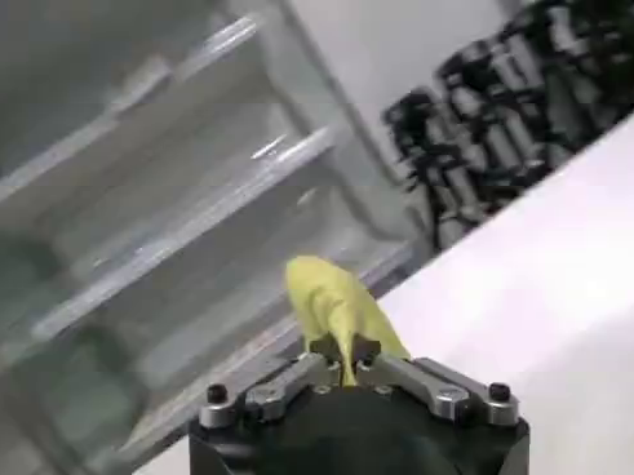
Camera distance of the spot at x=397, y=45? Use feet. Format: JSON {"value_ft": 5.7}
Based on this photo, what's the distance between the spot at x=397, y=45 and the spot at x=276, y=329? Use feet. Format: JSON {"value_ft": 4.2}
Which object, the spot at x=364, y=167 or the spot at x=621, y=47, has more distance to the camera? Format: JSON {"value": "spot at x=621, y=47"}
So how far away from us is the spot at x=276, y=329 in this picture? Use feet. Format: JSON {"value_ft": 3.8}
What's the depth of the spot at x=180, y=105 in this frame? Use feet. Format: JSON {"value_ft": 4.0}
Is the spot at x=29, y=235 less than 6 ft from the camera? Format: JSON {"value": true}
